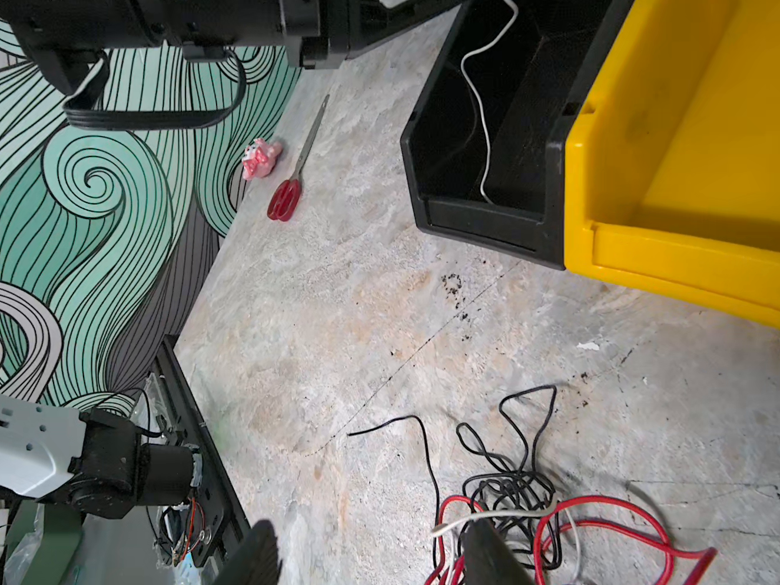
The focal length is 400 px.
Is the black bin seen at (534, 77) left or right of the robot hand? right
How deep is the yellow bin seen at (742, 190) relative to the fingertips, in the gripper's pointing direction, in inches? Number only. 5.4
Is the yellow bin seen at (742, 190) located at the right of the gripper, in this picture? yes
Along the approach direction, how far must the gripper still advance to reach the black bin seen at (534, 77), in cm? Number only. 28.5
